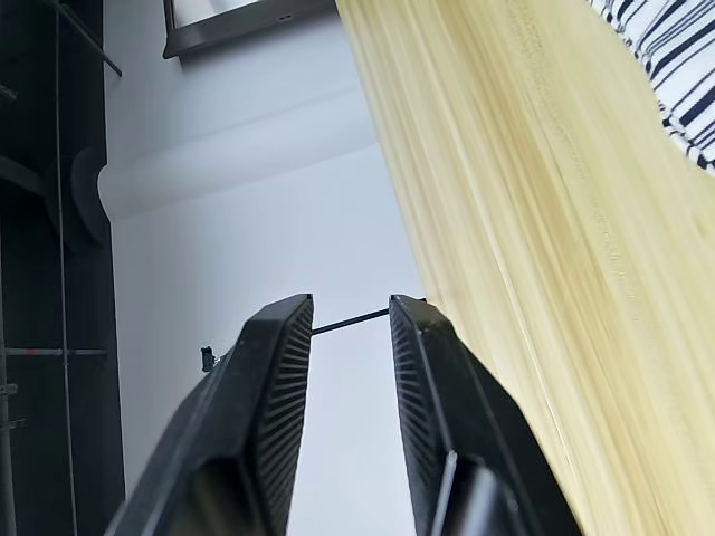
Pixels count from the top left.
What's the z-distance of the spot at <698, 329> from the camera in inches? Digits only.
6.1
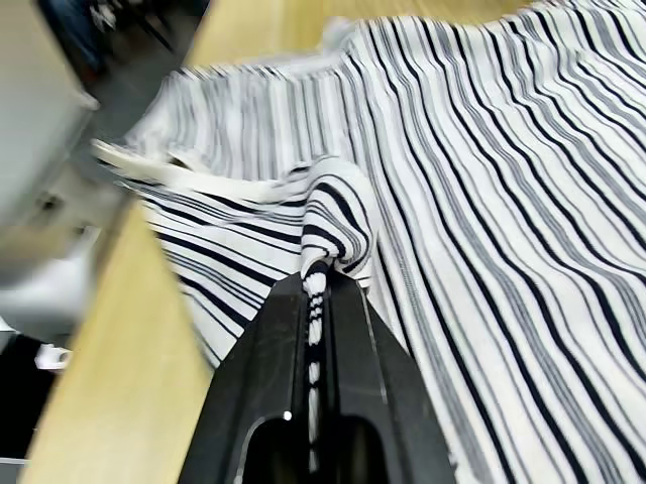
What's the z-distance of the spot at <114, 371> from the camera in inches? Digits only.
5.5
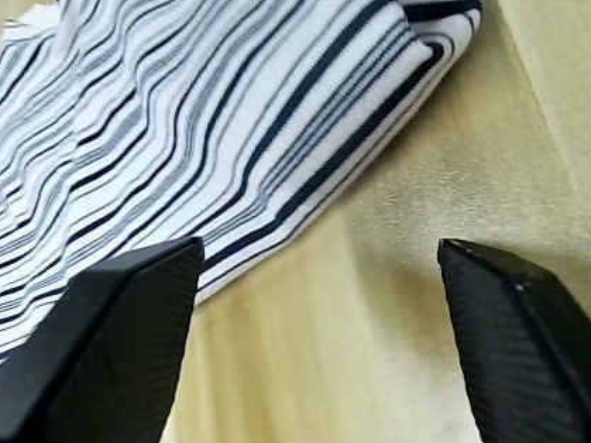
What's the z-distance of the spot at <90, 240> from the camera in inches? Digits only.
8.4
